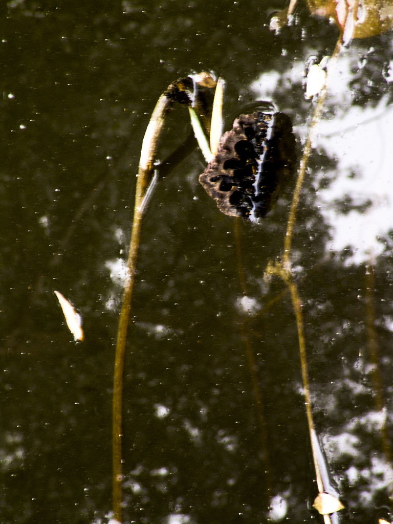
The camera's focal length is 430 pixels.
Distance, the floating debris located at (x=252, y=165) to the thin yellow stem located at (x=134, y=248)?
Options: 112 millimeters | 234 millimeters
112 millimeters
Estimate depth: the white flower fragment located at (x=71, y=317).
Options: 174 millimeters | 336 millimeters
336 millimeters
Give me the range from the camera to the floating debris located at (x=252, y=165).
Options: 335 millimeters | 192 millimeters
335 millimeters
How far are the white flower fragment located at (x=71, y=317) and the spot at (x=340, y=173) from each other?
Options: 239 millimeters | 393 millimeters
239 millimeters
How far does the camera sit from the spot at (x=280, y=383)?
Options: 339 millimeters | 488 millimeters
339 millimeters
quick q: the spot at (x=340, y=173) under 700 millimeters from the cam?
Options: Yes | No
Yes
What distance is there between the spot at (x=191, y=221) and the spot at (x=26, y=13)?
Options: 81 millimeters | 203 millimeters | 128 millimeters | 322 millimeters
203 millimeters
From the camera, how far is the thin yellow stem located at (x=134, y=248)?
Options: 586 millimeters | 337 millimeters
337 millimeters
